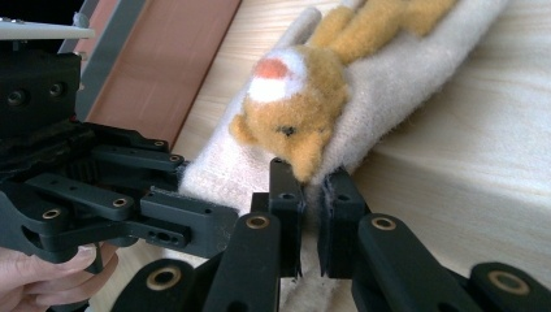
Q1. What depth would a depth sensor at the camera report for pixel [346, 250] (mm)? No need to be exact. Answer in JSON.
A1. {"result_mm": 77}

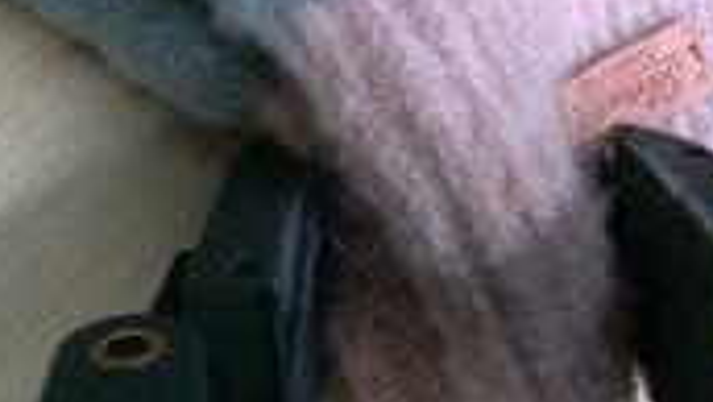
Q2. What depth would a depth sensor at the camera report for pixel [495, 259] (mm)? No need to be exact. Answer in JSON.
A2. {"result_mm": 85}

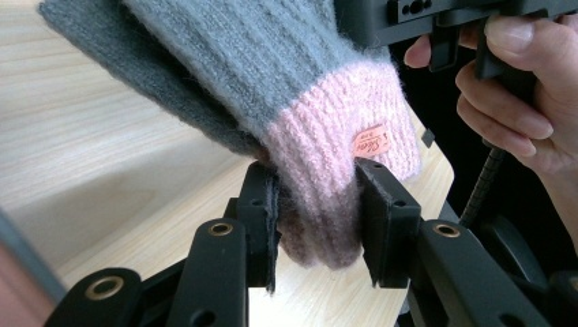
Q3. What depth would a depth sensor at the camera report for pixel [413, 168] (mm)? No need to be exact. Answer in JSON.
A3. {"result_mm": 123}

